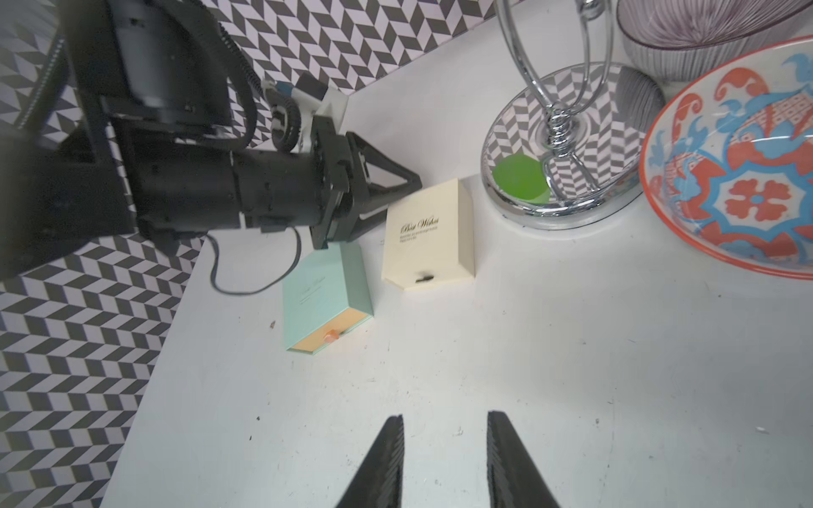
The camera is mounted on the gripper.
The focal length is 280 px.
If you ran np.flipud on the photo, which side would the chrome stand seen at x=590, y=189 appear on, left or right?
right
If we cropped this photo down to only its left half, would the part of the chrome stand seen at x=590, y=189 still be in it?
no
